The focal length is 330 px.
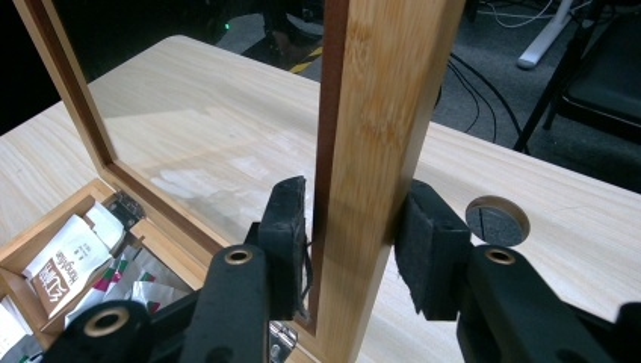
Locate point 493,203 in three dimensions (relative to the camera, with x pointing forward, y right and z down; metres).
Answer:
(0.288, 0.153, 0.020)

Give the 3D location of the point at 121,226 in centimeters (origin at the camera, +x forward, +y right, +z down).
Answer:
(22.1, -13.4, 3.0)

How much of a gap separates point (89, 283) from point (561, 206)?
0.355m

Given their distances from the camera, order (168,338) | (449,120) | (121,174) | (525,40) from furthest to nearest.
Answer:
1. (525,40)
2. (449,120)
3. (121,174)
4. (168,338)

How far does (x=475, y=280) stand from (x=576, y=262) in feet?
0.807

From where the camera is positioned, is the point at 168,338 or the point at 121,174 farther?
the point at 121,174

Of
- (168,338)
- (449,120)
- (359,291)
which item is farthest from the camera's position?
(449,120)

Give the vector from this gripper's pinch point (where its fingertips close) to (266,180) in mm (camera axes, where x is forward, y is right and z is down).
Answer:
(215, -61, -7)

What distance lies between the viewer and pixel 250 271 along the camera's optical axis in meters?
0.065

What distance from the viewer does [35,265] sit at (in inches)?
8.85

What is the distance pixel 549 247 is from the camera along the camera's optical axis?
0.257m

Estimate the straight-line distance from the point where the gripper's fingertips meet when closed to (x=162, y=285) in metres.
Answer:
0.136

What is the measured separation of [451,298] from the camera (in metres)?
0.077

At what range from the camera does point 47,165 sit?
1.236ft

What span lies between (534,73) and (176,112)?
1.456m

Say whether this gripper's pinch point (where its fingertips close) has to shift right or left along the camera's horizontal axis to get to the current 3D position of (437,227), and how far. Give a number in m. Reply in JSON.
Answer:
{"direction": "right", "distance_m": 0.017}

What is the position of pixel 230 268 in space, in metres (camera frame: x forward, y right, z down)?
(0.066, -0.018, 0.017)

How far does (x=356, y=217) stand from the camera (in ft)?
0.285

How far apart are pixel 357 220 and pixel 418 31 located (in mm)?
47

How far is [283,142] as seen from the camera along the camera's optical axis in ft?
1.177

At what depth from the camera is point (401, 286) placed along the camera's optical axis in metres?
0.250

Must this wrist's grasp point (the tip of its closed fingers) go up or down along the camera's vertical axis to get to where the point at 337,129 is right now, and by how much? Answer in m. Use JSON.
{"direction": "up", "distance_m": 0.019}

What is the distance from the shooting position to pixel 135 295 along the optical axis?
178mm

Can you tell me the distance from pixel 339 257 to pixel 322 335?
0.192ft

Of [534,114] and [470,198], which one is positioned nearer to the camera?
[470,198]

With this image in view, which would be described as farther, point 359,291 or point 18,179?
point 18,179

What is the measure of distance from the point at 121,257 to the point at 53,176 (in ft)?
0.813
